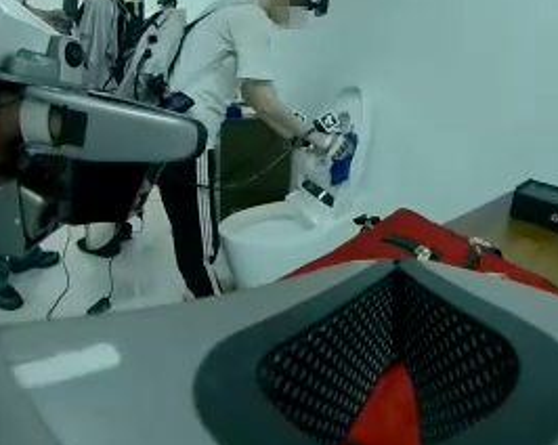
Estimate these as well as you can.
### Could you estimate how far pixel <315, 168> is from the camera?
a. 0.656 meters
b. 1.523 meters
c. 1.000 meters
b.

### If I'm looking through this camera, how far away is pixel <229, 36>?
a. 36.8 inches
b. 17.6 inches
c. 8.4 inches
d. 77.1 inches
a.

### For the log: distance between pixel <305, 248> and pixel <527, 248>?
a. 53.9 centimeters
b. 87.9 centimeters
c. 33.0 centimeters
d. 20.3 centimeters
b.

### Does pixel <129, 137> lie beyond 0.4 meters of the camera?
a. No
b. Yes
a.

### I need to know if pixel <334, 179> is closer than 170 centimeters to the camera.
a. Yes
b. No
a.

